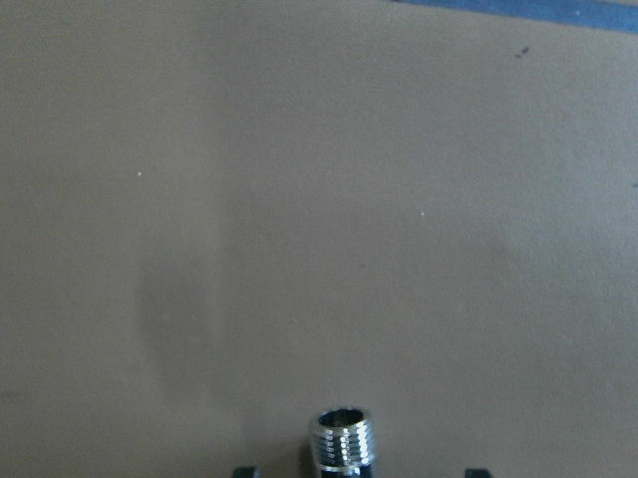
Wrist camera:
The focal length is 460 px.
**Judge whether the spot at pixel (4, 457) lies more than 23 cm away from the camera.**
no

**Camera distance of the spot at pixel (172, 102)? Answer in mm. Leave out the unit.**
172

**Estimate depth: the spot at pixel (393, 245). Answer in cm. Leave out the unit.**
17.3

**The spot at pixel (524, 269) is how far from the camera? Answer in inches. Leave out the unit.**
6.8

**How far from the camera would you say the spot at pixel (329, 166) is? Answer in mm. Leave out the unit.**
172

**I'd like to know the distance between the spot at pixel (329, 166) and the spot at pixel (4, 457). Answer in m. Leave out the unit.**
0.167

